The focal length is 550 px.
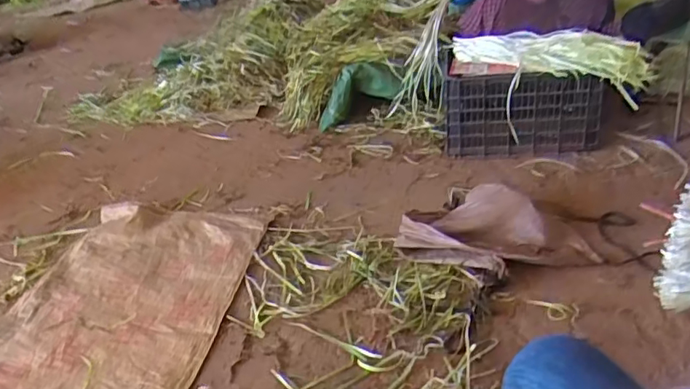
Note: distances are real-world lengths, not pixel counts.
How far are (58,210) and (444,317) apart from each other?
1280mm

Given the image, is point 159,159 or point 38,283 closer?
point 38,283

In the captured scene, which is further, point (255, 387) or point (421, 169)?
point (421, 169)

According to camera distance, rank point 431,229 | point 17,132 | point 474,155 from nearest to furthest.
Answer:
1. point 431,229
2. point 474,155
3. point 17,132

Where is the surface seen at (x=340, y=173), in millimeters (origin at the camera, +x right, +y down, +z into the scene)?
(-13, -71, 1816)

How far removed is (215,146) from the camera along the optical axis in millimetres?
2022

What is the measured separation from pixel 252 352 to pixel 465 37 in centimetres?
131.1

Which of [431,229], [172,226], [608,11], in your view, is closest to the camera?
[431,229]

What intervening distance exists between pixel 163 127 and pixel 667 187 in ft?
5.884

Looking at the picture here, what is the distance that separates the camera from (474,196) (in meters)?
1.451

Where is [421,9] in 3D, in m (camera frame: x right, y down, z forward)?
(0.335, -0.817, 2.409)

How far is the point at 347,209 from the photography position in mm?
1572

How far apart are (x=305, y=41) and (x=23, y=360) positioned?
1.387m

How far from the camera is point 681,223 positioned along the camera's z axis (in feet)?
3.420

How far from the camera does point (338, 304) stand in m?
1.230

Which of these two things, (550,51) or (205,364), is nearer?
(205,364)

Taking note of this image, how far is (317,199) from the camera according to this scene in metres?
1.638

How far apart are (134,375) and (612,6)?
1.971m

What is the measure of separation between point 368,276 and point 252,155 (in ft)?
2.713

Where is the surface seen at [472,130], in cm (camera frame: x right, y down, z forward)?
(41.7, -21.0, 178.1)

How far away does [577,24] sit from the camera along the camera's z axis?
6.420 ft

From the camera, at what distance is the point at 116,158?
2.004 metres

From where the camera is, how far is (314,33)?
6.892 feet
